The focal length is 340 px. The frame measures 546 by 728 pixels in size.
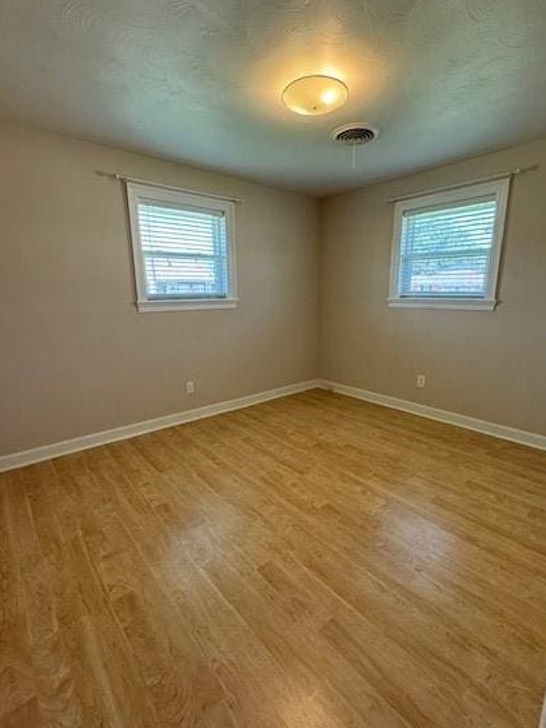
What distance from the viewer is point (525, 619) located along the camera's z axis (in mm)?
1341

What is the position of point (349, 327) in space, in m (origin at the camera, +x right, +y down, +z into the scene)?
(0.96, -0.45, 4.24)

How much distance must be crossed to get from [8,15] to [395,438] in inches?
136

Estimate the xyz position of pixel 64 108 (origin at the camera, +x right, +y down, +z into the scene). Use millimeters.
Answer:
(-1310, -1608, 2214)

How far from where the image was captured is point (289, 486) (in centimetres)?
233

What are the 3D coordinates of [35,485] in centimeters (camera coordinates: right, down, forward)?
(-165, 85, 242)

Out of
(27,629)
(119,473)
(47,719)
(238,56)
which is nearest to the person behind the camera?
(47,719)

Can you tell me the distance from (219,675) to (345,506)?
1129 mm

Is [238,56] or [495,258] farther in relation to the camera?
[495,258]

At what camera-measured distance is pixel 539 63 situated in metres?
1.69

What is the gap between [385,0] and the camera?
4.48 feet

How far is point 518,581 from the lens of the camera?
152 centimetres

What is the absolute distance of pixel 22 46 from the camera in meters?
1.65

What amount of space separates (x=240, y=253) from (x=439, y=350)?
91.1 inches

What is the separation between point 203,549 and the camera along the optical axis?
179 cm

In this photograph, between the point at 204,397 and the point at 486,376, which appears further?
the point at 204,397

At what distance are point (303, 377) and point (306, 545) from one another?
291cm

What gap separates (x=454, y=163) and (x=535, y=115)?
0.87 m

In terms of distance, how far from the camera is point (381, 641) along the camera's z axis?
1281 millimetres

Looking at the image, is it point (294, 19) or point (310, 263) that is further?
point (310, 263)

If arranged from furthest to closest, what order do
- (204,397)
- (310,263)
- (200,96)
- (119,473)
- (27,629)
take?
1. (310,263)
2. (204,397)
3. (119,473)
4. (200,96)
5. (27,629)

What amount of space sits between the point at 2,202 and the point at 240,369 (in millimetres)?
2433

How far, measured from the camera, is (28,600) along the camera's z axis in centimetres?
152
